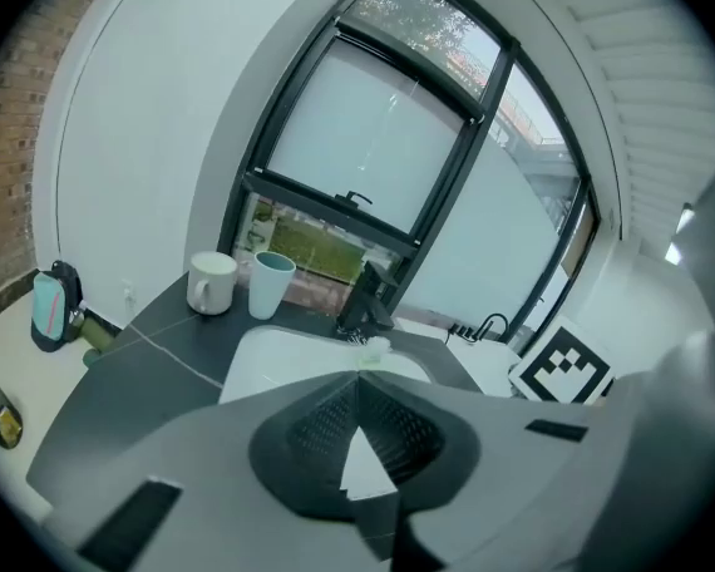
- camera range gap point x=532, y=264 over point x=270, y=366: 1.23 meters.
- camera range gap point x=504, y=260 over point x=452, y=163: 0.48 meters.
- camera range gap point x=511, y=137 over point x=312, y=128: 0.17 meters.
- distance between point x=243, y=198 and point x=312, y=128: 0.51 meters.
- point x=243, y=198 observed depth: 0.83 meters.
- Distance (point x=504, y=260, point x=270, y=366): 1.93 meters.
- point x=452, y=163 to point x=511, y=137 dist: 0.69 meters.
